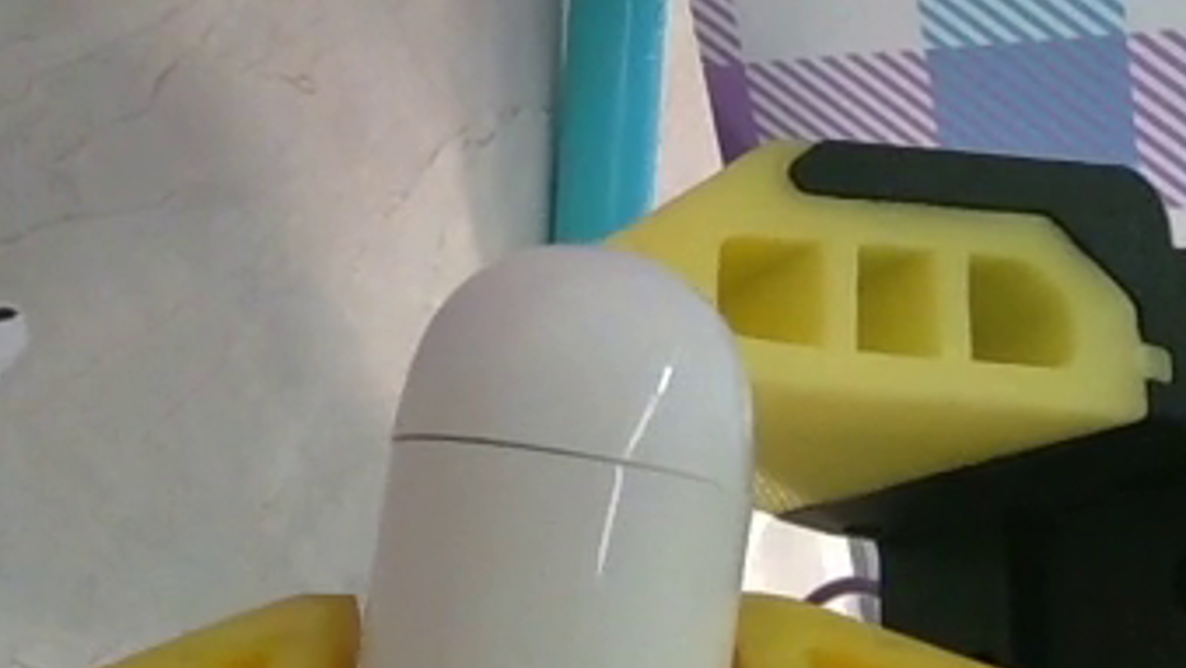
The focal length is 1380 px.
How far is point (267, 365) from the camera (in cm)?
33.6
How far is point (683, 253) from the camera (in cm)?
12.7
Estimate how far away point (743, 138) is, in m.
0.699
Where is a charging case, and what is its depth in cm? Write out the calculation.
Position in the image: (547, 428)
Edge pixels: (364, 595), (731, 647)
Size in pixels = √((731 − 364)² + (647 − 595)²) = 371 px
True size ≈ 2.0 cm
Depth = focal length × true size ÷ size in pixels = 1380 × 2.0 ÷ 371 = 7.4 cm
